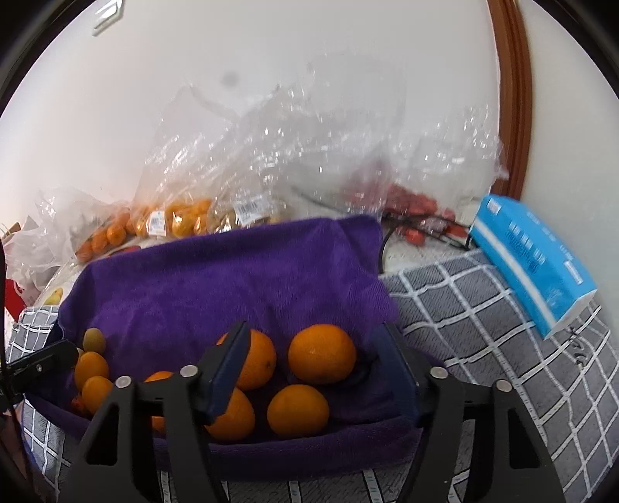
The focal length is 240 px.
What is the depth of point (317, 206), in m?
0.284
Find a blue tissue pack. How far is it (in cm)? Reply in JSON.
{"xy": [499, 229], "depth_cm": 18.7}
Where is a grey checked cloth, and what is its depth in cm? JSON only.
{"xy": [460, 313], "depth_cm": 17.1}
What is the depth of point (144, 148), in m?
0.316
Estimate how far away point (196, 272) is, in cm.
23.6
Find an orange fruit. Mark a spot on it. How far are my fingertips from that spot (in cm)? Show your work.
Where the fingertips would meet: at (316, 329), depth ≈ 12.9 cm
Orange fruit: at (321, 353), depth ≈ 12.3 cm
Forward = object depth - fingertip depth = 12.3 - 12.9 = -0.6 cm
Right of the fingertips ≈ 0.3 cm
Down from the fingertips ≈ 1.2 cm
Total distance = √(forward² + right² + down²) = √((-0.6)² + 0.3² + 1.2²) = 1.4 cm
